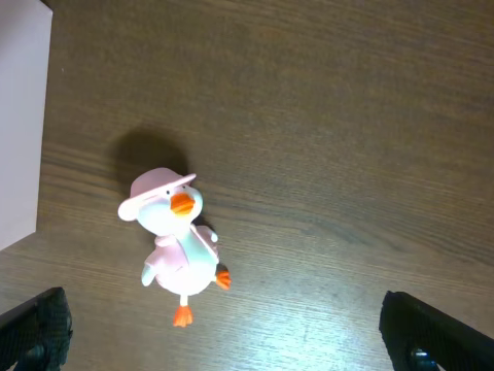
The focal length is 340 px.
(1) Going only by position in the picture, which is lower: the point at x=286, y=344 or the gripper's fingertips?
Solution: In the picture, the point at x=286, y=344 appears lower than the gripper's fingertips.
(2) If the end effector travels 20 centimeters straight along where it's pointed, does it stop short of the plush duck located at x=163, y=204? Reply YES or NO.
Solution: NO.
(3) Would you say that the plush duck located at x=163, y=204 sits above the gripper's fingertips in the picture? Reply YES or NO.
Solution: YES.
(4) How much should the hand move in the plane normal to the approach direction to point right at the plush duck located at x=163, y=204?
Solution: To line the gripper up with the plush duck located at x=163, y=204 in its own frame, it should move 5.0 centimeters left and 4.4 centimeters down.
